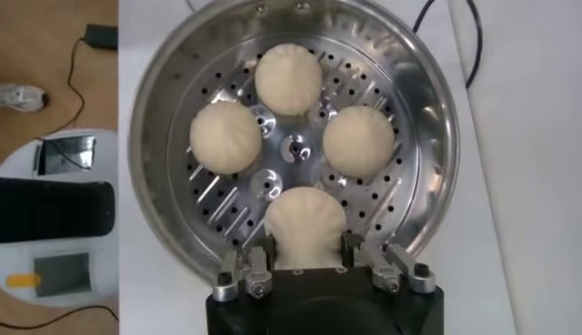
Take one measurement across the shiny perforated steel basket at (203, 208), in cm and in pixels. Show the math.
Real size ≈ 30.2 cm
Opposite edges: (129, 150), (453, 111)
Apparent size = √((453 − 129)² + (150 − 111)²) = 326 px
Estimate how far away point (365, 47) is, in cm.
34.2
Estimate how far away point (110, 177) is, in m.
0.952
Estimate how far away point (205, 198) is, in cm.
32.8
